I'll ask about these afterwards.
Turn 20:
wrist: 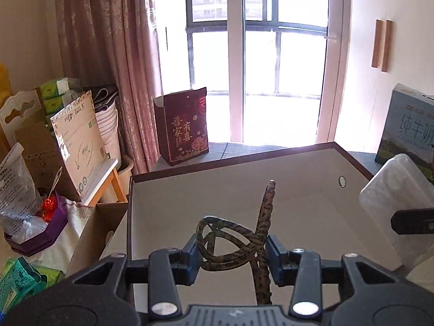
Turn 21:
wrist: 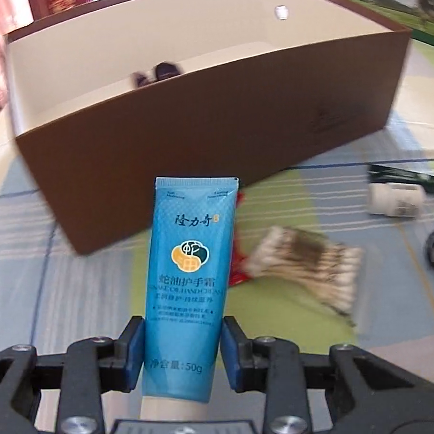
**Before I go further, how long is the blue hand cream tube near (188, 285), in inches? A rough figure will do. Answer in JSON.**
{"value_in": 3}

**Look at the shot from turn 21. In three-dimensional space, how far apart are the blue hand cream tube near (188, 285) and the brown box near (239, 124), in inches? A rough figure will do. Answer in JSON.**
{"value_in": 6}

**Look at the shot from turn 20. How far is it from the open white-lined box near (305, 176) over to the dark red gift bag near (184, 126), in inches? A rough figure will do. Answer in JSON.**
{"value_in": 11}

